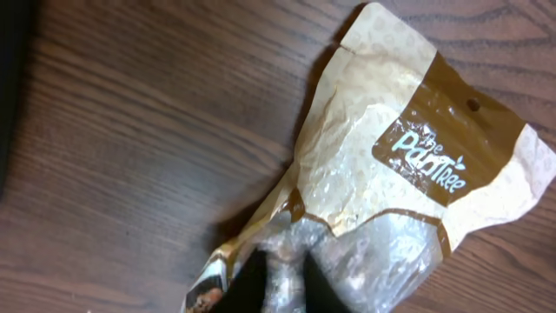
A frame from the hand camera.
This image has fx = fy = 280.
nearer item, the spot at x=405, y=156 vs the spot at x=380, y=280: The spot at x=405, y=156
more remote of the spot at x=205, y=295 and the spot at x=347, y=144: The spot at x=205, y=295
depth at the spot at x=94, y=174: 176 mm
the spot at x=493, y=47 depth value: 155 mm
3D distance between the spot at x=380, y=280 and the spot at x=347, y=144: 94 mm
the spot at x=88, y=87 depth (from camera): 155 mm
